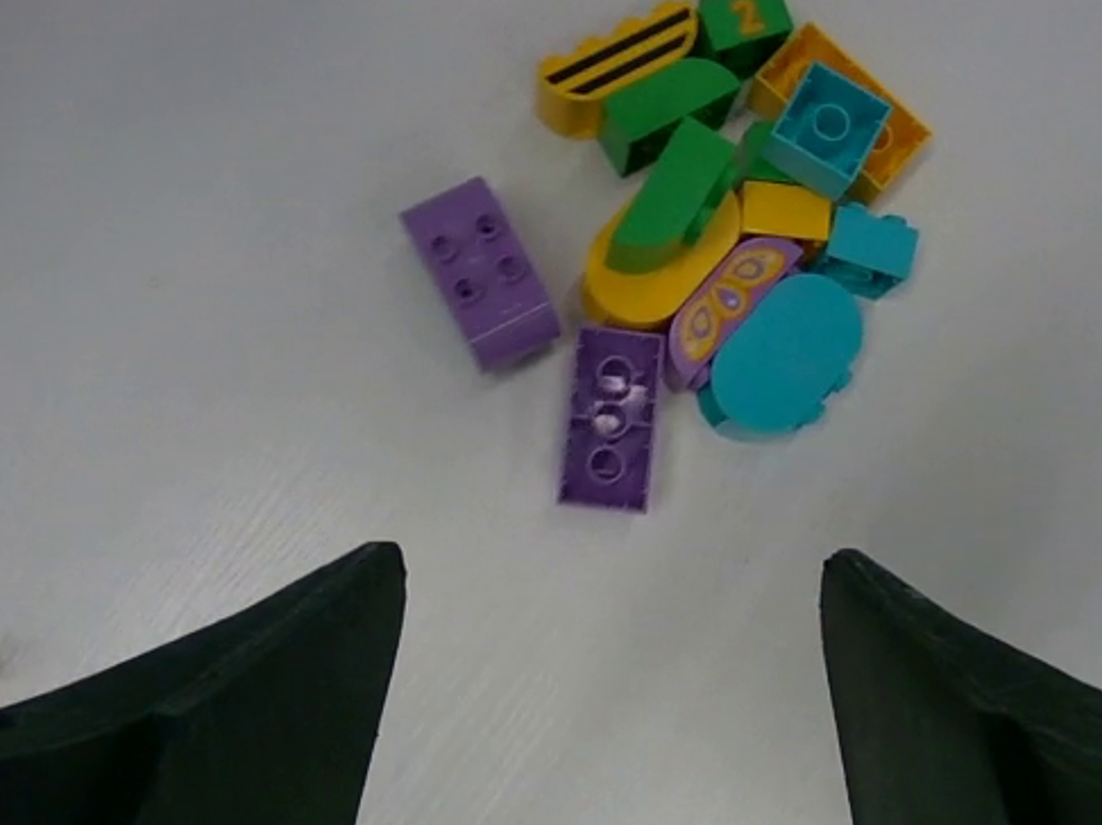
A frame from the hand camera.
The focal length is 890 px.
[INFO] approx. length of the purple rectangular plastic brick near (463,236): 60 millimeters
[INFO] the purple rectangular plastic brick near (463,236) width: 30 millimeters
[INFO] the purple rectangular plastic brick near (463,236) camera depth: 291 millimeters
